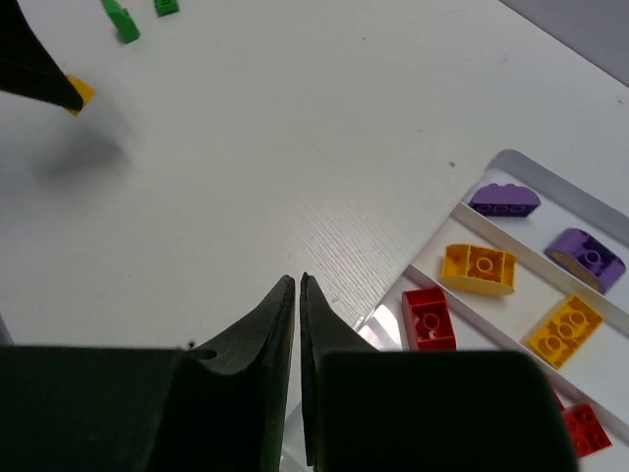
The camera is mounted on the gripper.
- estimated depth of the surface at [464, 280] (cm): 34.1
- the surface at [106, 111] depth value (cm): 48.6
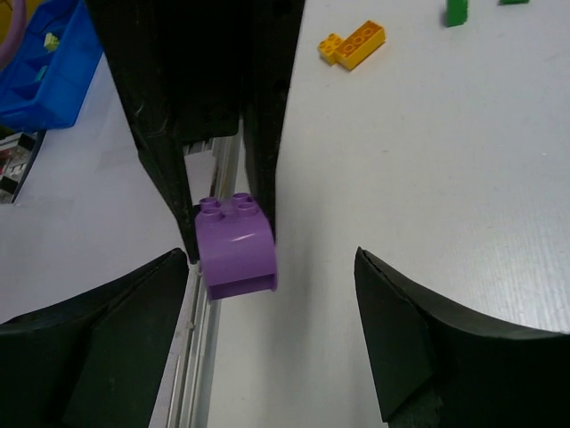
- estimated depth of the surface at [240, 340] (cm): 38.8
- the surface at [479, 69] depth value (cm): 39.8
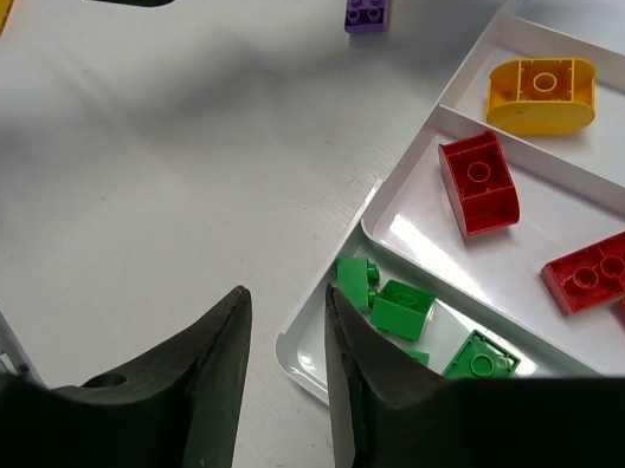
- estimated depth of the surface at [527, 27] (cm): 31.8
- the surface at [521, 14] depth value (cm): 34.9
